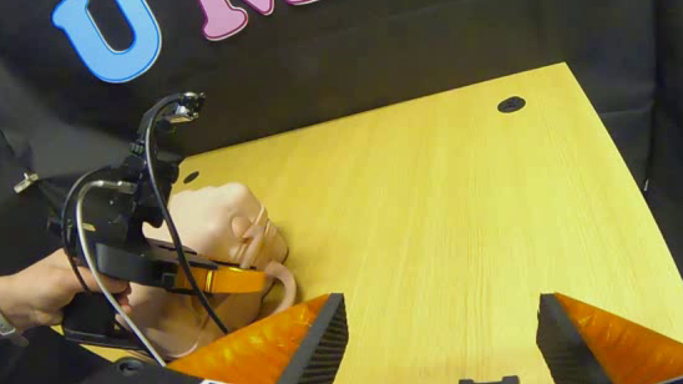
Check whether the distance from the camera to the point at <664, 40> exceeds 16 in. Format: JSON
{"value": true}
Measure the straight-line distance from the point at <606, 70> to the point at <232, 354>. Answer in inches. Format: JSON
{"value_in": 35.9}
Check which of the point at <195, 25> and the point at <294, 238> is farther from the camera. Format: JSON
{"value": "point at <195, 25>"}
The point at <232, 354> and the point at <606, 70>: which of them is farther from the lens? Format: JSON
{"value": "point at <606, 70>"}
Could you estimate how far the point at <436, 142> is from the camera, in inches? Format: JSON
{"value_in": 27.1}
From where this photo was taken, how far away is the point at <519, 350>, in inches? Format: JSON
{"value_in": 13.6}
